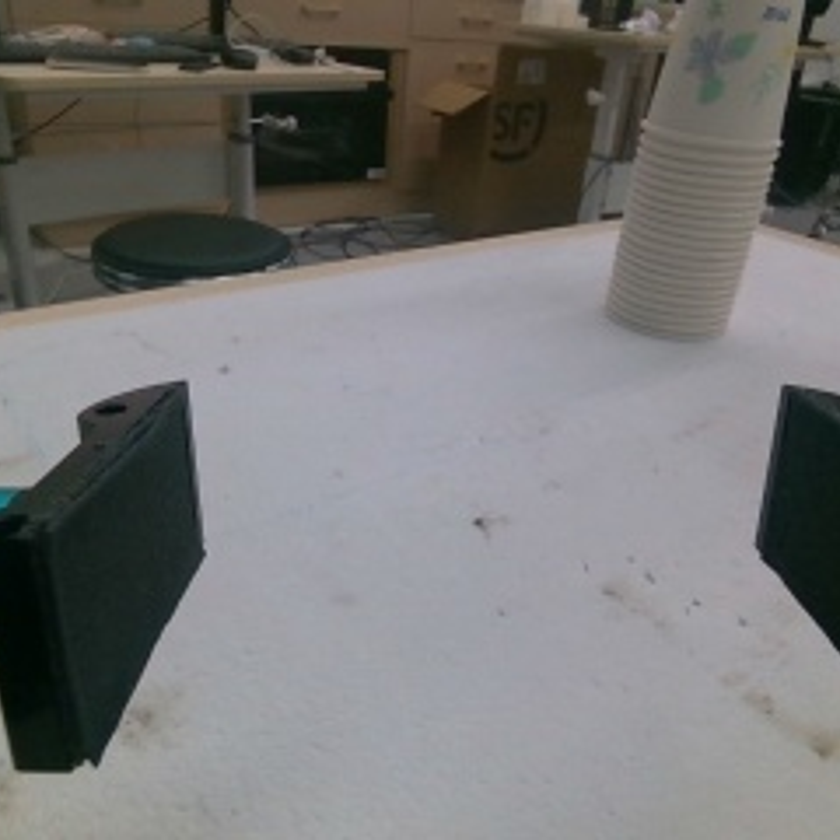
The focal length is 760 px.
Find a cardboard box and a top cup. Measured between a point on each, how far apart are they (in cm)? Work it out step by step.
Cardboard box: at (512, 127), depth ≈ 260.8 cm
Top cup: at (719, 96), depth ≈ 37.5 cm
Offset across the image ≈ 86.4 cm
Depth offset = 260.8 − 37.5 = 223.3 cm
Straight-line distance = √(offset across the image² + depth offset²) = √(86.4² + 223.3²) = 239.4 cm
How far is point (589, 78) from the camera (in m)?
2.59
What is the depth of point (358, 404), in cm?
33.7
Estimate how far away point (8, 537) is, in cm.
6.4
